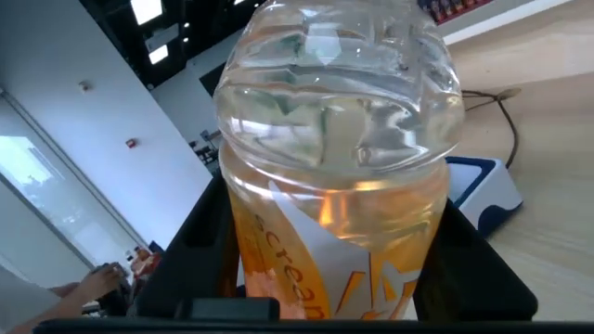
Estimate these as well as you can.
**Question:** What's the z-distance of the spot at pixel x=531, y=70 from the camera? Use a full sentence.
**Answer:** The spot at pixel x=531, y=70 lies at roughly 0.6 m from the camera.

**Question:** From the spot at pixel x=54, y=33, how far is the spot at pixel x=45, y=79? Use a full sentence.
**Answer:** Measured in 3D, the distance from the spot at pixel x=54, y=33 to the spot at pixel x=45, y=79 is 0.3 m.

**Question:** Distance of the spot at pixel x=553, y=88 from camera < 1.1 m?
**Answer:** Yep

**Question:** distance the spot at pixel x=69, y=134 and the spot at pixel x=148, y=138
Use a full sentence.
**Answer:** The segment joining the spot at pixel x=69, y=134 and the spot at pixel x=148, y=138 has a length of 0.6 m.

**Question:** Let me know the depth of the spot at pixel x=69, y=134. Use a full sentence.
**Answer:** In this image, the depth of the spot at pixel x=69, y=134 is roughly 2.3 m.

